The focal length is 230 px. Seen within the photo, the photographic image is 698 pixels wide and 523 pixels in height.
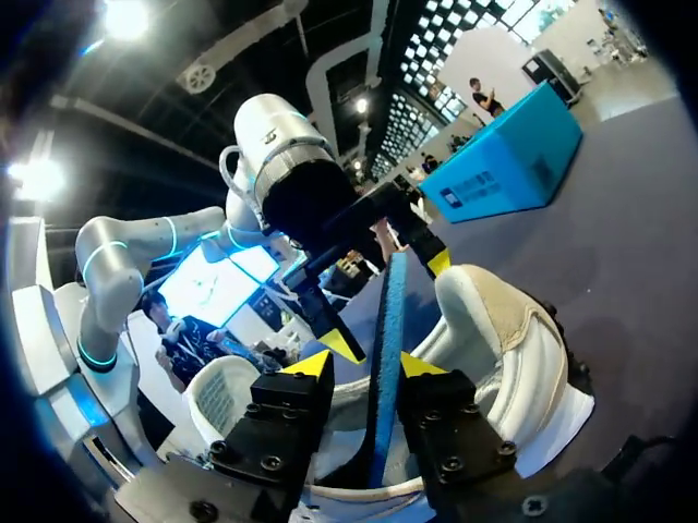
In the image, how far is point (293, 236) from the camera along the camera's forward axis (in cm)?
19.3

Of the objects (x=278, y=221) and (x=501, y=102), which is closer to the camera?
(x=278, y=221)

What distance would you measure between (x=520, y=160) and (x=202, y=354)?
5.923 ft

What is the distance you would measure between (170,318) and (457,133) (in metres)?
7.676

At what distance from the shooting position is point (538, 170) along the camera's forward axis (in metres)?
0.253

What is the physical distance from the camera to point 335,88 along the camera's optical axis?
16.845ft

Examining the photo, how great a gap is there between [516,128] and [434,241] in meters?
0.269

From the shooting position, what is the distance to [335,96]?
17.735ft

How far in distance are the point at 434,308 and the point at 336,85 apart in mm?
7163

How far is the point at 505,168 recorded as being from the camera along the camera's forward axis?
0.936 ft

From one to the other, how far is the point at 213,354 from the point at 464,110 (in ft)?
24.647

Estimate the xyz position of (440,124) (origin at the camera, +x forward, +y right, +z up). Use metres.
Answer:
(5.960, 2.389, 4.533)

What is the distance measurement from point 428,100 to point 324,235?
7777 millimetres

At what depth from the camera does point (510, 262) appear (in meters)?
0.259

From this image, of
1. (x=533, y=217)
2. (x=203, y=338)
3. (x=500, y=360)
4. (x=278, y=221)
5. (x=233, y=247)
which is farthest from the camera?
(x=203, y=338)

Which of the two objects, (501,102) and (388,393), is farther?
(501,102)

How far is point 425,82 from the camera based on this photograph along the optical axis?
198.94 inches

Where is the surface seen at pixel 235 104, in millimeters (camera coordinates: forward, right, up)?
(3641, -2977, 3775)

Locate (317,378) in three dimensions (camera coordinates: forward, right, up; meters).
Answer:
(0.086, -0.019, -0.046)

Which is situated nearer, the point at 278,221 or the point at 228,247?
the point at 278,221

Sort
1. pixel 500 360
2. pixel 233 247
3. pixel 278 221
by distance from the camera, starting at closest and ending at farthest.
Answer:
1. pixel 500 360
2. pixel 278 221
3. pixel 233 247

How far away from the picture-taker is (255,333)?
394.8 centimetres

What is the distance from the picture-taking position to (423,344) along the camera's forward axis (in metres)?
0.129
